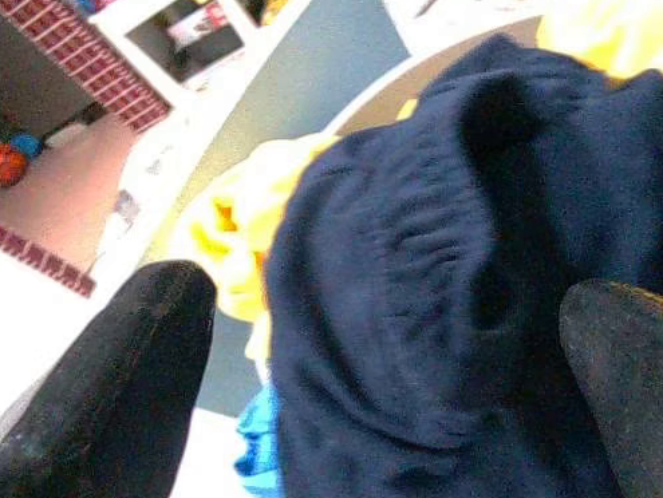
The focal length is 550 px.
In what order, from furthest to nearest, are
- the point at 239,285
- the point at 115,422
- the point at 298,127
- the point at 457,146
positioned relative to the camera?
the point at 298,127 > the point at 239,285 > the point at 457,146 > the point at 115,422

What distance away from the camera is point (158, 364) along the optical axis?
76 mm

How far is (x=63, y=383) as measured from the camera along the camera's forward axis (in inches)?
2.55

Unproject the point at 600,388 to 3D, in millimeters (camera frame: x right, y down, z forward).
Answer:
(45, 23, 88)

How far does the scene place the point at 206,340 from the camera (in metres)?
0.10

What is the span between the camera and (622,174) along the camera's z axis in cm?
16.7

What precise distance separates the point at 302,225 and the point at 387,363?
0.201 ft

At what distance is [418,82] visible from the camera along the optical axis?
0.40 meters

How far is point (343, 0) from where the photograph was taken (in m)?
0.43

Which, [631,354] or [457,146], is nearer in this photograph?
[631,354]

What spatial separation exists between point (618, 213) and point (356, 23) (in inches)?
13.15

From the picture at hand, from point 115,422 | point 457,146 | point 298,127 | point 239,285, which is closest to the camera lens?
point 115,422

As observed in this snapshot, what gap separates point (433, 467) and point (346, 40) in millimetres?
365

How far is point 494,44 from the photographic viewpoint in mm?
230

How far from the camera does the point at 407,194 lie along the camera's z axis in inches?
5.83

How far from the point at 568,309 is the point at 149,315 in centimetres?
7.3

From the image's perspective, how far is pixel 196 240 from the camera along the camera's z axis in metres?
0.33

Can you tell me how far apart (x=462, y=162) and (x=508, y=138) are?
0.139 feet

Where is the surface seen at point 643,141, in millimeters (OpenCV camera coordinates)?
(100, -35, 172)

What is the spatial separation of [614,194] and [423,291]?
0.243 ft

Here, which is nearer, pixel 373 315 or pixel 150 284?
pixel 150 284

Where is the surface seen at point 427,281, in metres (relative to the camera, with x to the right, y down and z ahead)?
(0.025, 0.008, 0.138)
